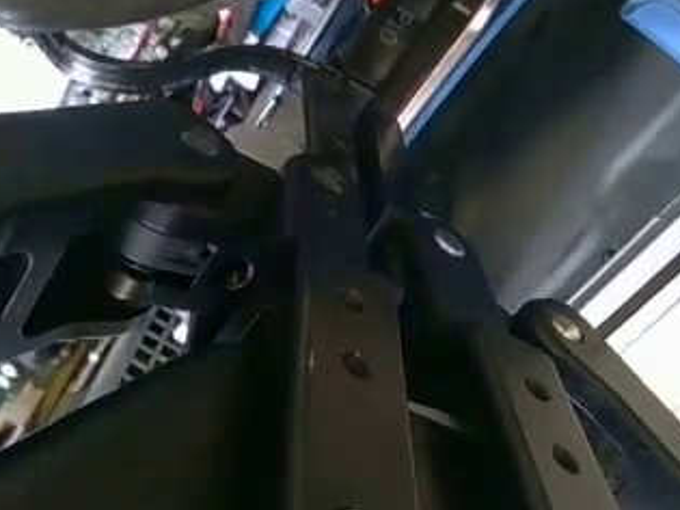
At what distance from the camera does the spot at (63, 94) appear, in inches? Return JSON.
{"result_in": 12}
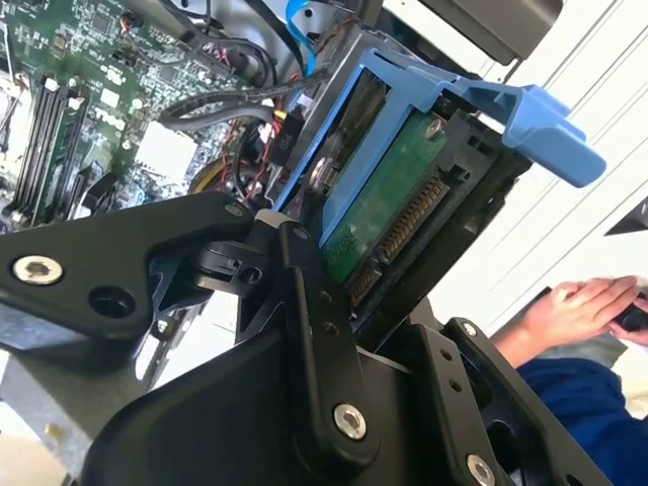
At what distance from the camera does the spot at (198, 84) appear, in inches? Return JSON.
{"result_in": 13}
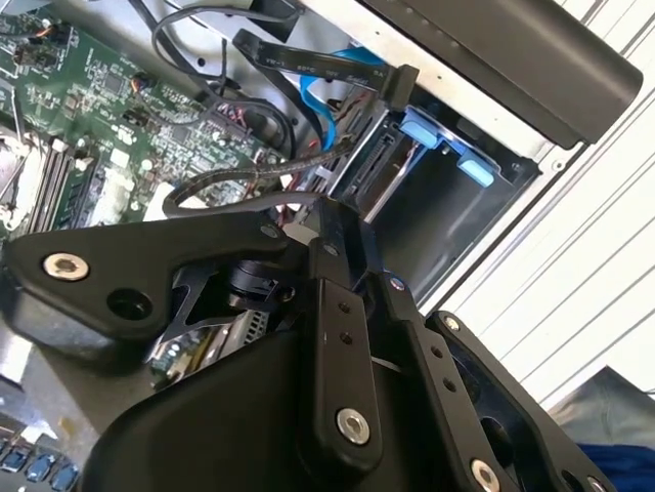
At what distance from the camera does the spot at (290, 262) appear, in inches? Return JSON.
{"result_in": 4}
